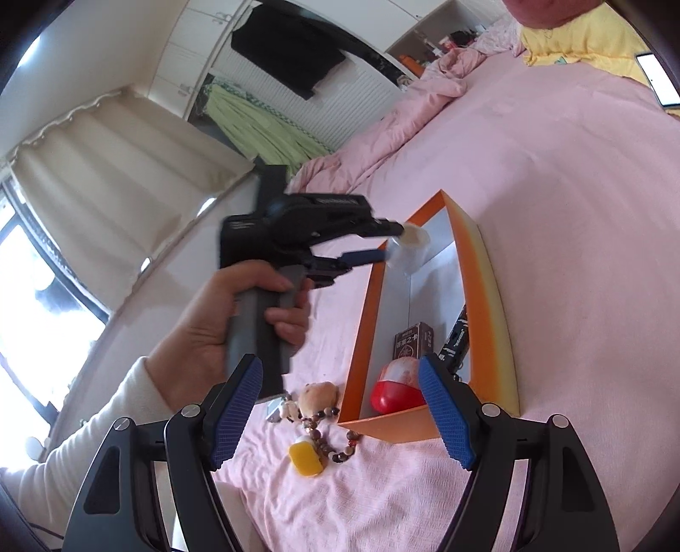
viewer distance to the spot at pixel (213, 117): 4.6 ft.
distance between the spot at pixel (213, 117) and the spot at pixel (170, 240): 3.2 ft.
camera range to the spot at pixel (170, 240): 4.0 ft.
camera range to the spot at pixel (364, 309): 1.0 ft.
